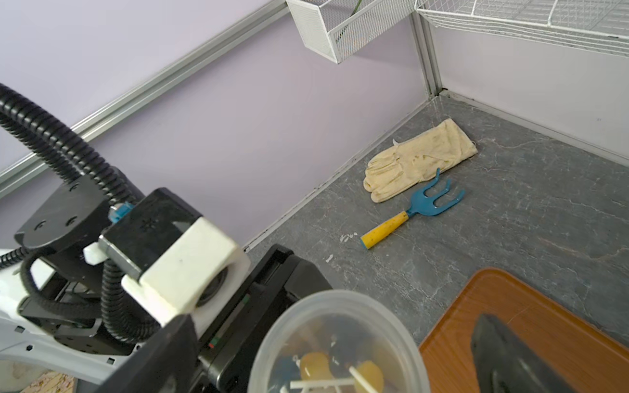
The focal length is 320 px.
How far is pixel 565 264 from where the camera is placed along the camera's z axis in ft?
1.544

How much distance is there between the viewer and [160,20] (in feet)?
1.782

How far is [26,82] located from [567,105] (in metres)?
0.916

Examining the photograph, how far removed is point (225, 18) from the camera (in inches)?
22.85

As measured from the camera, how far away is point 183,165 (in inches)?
26.37

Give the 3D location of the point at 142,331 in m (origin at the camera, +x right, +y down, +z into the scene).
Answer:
(-0.098, 0.070, 0.202)

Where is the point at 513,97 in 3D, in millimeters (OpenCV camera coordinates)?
(429, -199, 654)

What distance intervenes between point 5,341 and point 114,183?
0.362 meters

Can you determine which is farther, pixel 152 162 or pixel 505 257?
pixel 152 162

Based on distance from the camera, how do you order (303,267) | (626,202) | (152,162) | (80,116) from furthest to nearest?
(152,162), (80,116), (626,202), (303,267)

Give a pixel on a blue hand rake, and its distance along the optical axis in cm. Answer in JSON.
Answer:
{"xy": [417, 206], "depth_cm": 63.7}

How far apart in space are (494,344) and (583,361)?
0.447 m

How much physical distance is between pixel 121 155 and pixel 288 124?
0.330m

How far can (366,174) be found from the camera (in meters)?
0.745

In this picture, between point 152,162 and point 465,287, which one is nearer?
point 465,287

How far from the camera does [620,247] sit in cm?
45.1

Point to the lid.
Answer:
(339, 370)

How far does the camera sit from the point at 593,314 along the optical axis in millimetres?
425

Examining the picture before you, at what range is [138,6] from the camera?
0.521 metres
